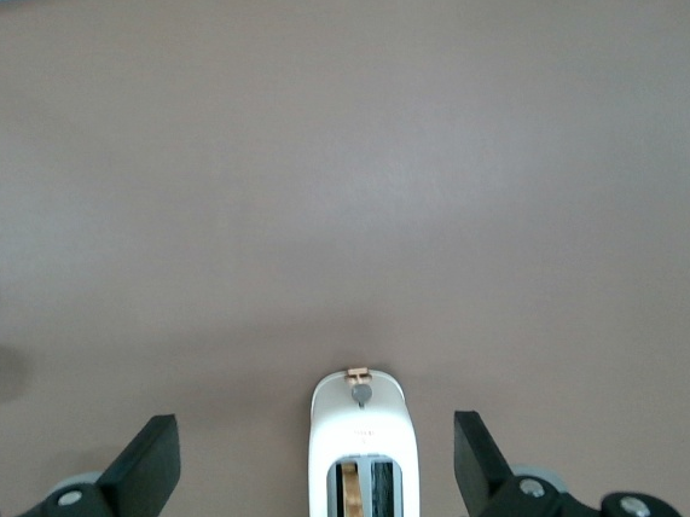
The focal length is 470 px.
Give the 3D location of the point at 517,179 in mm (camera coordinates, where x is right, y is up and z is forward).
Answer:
(256, 117, 688)

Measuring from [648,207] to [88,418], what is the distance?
0.905m

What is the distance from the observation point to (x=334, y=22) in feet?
2.219

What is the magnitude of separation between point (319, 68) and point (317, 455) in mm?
529

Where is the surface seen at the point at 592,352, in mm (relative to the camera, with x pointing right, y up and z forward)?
(375, -142, 703)

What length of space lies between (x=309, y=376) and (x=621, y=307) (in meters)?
0.481

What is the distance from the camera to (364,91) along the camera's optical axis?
0.682 metres

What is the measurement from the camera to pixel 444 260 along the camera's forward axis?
0.696m

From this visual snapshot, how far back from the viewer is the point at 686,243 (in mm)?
691

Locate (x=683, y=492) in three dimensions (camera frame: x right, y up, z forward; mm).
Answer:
(519, -359, 715)

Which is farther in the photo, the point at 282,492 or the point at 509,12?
the point at 282,492

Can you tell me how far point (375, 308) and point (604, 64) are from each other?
1.622 ft

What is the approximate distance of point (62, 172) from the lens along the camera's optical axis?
69.3cm

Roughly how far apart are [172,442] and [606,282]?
70.7 centimetres

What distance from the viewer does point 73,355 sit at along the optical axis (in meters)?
0.711

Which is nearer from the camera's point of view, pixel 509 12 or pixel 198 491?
pixel 509 12

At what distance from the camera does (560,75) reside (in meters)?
0.677

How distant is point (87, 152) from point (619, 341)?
2.779 ft

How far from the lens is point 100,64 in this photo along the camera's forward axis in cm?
68.4

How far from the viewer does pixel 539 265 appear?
0.695 m
